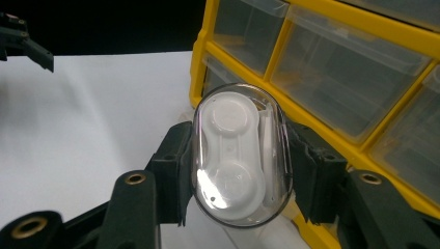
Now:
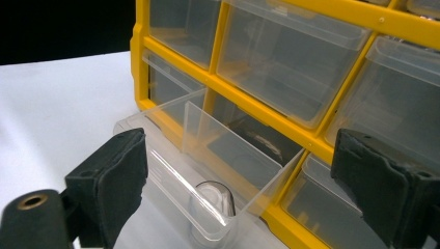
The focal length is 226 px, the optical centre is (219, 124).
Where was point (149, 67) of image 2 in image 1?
[207, 69]
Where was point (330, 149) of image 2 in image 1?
[373, 166]
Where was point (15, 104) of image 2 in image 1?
[94, 88]
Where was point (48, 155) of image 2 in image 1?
[116, 134]
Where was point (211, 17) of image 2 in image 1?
[272, 30]
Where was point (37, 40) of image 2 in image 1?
[114, 36]
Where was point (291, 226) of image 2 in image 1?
[322, 235]
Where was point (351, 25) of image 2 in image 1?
[410, 51]
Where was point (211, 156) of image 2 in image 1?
hidden
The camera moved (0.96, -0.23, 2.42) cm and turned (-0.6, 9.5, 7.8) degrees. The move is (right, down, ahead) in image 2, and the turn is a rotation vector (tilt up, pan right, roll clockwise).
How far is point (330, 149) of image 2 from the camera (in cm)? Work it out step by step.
Same point in image 1: (373, 166)
Lens distortion: small
Without the rotation = (373, 166) rotated by (0.6, -9.5, -7.8) degrees = (327, 143)
Shift in y = 143 - 149 = -6 px, too small to triangulate
Estimated depth ≈ 17.3 cm
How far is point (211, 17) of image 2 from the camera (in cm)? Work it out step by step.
Same point in image 1: (272, 30)
Lens distortion: small
Without the rotation = (272, 30) rotated by (0.6, -9.5, -7.8) degrees = (221, 25)
Shift in x = 221 - 211 = 10 px
Pixels from centre = 221 - 219 = 2 px
Depth = (focal length · move right - pixels from centre · move ahead) / shift = (226 · 0.96 - 2 · 2.42) / 10 = (216.96 - 4.84) / 10 = 212.12 / 10 = 21.2 cm
